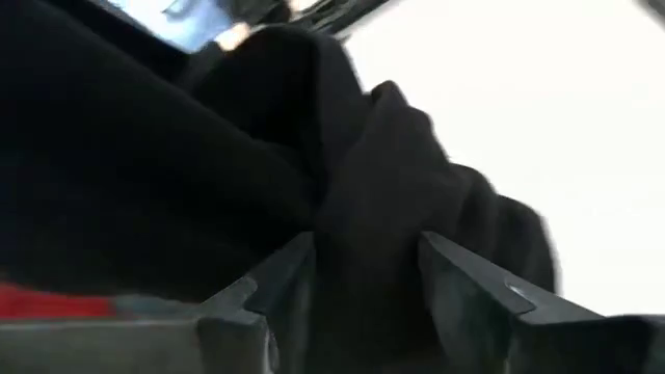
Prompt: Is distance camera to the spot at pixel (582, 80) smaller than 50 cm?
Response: Yep

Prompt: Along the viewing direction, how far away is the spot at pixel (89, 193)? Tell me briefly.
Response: Around 9.3 cm.

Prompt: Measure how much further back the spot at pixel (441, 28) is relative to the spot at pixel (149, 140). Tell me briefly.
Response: by 34.4 cm

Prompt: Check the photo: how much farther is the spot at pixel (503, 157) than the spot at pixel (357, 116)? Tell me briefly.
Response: 22.9 cm, approximately.

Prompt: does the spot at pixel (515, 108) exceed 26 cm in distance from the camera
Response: Yep

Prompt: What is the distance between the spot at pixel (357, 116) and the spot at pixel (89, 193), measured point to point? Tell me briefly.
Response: Just about 8.3 cm.

